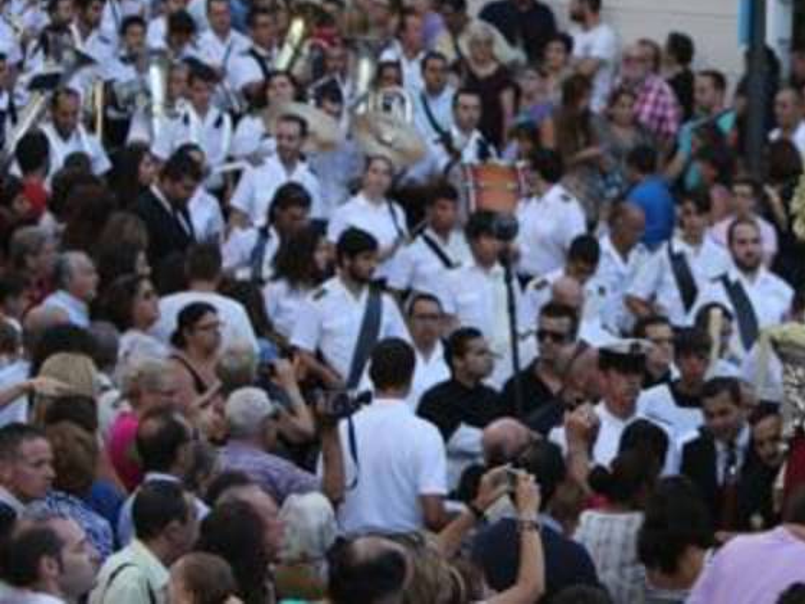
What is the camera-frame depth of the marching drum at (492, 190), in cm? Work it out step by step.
Opposite edges: (466, 187), (521, 187)
True size across the view ≈ 25.1 cm
Apparent size = 521 - 466 = 55 px
Focal length ≈ 4900 px
Distance = focal length × true size / apparent size = 4900 × 25.1 / 55 = 2236.2 cm
